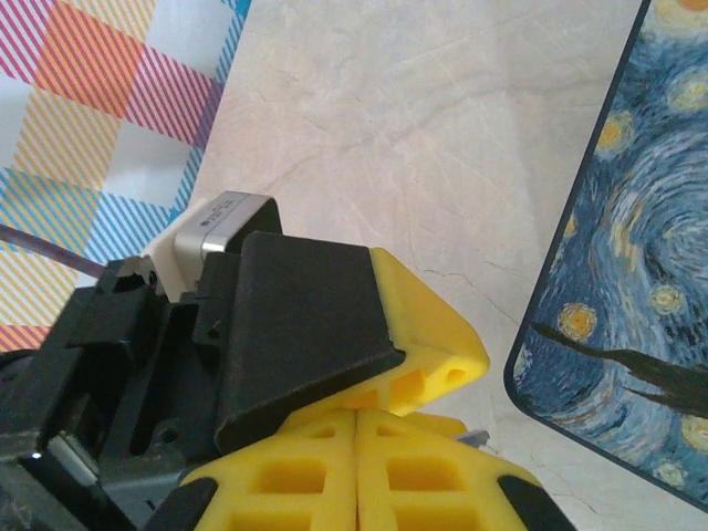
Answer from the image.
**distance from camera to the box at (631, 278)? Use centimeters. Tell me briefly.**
From the lens, the box at (631, 278) is about 14.6 cm away.

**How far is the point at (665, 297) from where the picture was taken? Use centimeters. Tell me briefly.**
From the lens, the point at (665, 297) is about 13.9 cm away.

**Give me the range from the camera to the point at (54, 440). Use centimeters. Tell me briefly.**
In camera coordinates, the point at (54, 440) has a depth of 7.5 cm.

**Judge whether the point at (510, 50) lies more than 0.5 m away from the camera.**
No.

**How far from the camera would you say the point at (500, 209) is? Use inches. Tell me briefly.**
From the viewpoint of this photo, the point at (500, 209) is 10.2 in away.

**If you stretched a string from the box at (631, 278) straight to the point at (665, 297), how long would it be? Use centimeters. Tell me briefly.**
A string stretched from the box at (631, 278) to the point at (665, 297) would measure 1.1 cm.

